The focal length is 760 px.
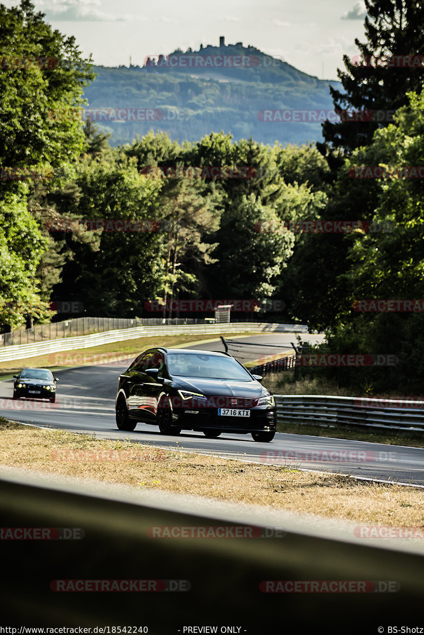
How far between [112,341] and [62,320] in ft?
41.2

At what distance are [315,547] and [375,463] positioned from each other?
31.2ft

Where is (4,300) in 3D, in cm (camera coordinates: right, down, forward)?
(-1016, -84, 3722)

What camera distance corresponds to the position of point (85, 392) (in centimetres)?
3725

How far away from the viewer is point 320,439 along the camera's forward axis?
19.0m

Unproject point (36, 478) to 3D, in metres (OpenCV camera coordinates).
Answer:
(-0.84, 0.77, 3.65)

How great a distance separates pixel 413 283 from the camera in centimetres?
3312

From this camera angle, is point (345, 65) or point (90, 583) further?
point (345, 65)

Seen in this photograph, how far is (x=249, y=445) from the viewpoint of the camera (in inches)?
530

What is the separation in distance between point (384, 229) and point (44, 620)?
107 ft

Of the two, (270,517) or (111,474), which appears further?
(111,474)

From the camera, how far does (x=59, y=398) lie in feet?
108

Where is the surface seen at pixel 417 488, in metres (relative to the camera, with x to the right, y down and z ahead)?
(2.11, 1.76, 7.81)

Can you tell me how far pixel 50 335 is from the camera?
56.4 metres

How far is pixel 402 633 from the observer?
2.59 meters

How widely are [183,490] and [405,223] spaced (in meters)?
28.8

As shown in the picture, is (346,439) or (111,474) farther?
(346,439)

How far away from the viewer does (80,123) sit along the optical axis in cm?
3675

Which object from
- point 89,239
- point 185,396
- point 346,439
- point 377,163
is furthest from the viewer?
point 89,239

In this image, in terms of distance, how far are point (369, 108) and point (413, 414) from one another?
38170 mm

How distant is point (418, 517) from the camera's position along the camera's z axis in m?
5.61

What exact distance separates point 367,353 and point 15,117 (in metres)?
18.3

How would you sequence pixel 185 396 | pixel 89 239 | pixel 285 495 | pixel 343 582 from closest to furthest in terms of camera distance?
pixel 343 582 < pixel 285 495 < pixel 185 396 < pixel 89 239
